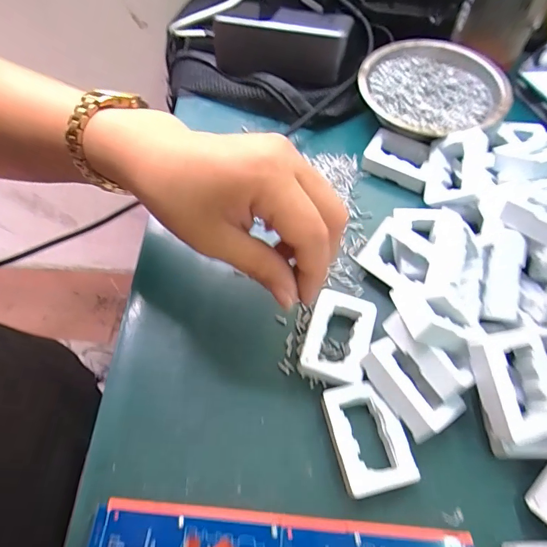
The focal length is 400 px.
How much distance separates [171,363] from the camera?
0.269 metres

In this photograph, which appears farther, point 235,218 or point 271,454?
point 271,454

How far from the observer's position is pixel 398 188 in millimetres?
346

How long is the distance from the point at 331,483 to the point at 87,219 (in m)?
0.857

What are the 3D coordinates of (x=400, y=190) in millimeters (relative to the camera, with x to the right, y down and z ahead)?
(107, -70, 342)

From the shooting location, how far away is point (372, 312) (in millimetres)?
269

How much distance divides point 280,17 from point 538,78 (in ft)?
0.951

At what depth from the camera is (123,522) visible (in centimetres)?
20.5

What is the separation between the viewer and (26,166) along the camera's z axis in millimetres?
281

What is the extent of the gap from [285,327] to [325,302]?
33 mm

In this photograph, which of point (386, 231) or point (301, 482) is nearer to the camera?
point (301, 482)

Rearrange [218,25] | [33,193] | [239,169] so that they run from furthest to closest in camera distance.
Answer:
1. [33,193]
2. [218,25]
3. [239,169]

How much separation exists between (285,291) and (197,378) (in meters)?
0.100

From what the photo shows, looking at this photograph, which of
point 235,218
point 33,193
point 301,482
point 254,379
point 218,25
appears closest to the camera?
point 235,218

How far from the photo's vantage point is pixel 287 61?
1.345 feet

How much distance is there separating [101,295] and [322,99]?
3.409 feet

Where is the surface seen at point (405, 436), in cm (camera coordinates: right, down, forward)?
(7.4, 9.2, 22.6)

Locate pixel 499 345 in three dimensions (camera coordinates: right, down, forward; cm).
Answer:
(12.7, 4.0, 22.6)

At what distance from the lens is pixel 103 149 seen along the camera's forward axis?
0.218 meters

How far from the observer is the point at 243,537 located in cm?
20.0

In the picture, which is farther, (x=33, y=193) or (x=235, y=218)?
(x=33, y=193)

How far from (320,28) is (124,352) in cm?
31.5

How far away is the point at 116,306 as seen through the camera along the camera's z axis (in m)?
1.230
